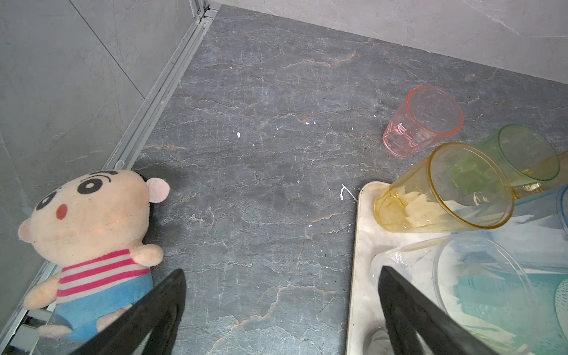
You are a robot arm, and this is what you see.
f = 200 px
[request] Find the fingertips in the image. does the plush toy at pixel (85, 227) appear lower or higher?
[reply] In the image, the plush toy at pixel (85, 227) appears higher than the fingertips.
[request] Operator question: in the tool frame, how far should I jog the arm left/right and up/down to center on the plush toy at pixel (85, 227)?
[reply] Shift 205 millimetres left and 54 millimetres down.
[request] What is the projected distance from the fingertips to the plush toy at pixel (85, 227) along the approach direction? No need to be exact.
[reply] Something like 96 millimetres.
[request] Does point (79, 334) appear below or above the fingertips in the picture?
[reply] In the picture, point (79, 334) is below the fingertips.
